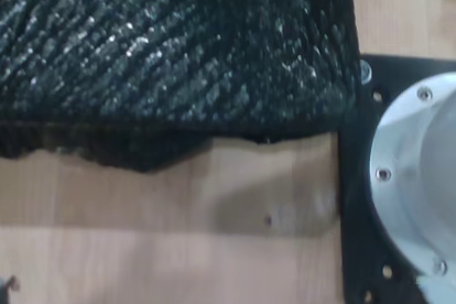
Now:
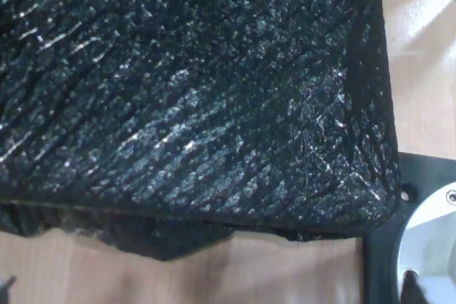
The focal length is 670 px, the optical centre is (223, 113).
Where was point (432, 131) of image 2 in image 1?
[405, 31]
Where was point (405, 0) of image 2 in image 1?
out of view
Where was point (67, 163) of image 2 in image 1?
[34, 82]
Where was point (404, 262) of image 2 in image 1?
[377, 160]
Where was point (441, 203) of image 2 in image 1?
[412, 100]
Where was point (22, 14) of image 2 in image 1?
out of view
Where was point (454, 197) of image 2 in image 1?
[425, 94]
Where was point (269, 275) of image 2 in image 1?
[248, 180]
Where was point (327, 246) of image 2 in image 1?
[304, 149]
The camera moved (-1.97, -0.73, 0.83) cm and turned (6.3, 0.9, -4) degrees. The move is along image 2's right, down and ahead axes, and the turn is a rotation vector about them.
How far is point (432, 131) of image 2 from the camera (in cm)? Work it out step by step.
Match in image 1: (405, 31)
Lens distortion: small
With the camera's turn undone = (405, 31) rotated by (-6.3, -0.9, 4) degrees = (395, 118)
Shift in x = 395 - 432 = -37 px
Pixels from centre = 395 - 223 = 172 px
Depth = (focal length · move right - pixels from centre · move ahead) / shift = (670 · (-1.97) - 172 · 0.83) / (-37) = (-1319.9 - 142.76) / (-37) = -1462.66 / (-37) = 39.5 cm
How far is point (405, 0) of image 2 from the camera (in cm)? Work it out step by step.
Match in image 1: out of view, so can't triangulate
Depth ≈ 42.8 cm
